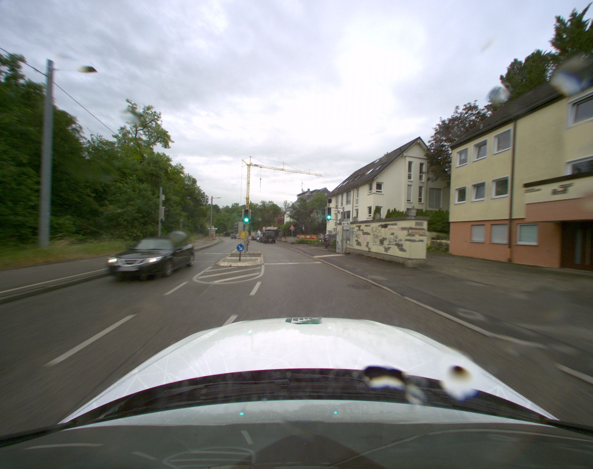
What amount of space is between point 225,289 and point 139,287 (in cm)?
257

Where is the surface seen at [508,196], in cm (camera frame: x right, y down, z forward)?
(1167, -205, 1247)

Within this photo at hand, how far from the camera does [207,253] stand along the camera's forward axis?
17.8 metres

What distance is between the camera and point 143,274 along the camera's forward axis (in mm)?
7747

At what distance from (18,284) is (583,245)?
65.2 ft

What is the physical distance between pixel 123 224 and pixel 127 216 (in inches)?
50.1

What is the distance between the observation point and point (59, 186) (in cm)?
1641

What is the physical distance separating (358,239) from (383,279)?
7835 millimetres

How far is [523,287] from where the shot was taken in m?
6.06

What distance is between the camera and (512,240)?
1221 cm

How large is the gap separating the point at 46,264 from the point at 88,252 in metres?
3.28

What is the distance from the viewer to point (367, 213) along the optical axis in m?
26.8

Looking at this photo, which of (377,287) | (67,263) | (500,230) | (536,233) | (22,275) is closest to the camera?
(377,287)

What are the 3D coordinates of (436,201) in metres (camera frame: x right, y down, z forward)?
(16.96, -3.87, 27.67)

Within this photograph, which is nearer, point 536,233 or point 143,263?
point 143,263

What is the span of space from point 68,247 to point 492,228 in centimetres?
2313

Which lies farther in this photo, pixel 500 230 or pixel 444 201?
pixel 444 201

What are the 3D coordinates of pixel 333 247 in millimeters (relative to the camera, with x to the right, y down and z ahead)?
(3059, 1309, 20889)

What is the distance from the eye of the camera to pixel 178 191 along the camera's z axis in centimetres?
5224

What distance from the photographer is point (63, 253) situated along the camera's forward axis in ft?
33.0

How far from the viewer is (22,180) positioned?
11.2 meters

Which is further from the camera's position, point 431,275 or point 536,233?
point 536,233

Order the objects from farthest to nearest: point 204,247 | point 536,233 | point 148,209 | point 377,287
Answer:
1. point 204,247
2. point 148,209
3. point 536,233
4. point 377,287
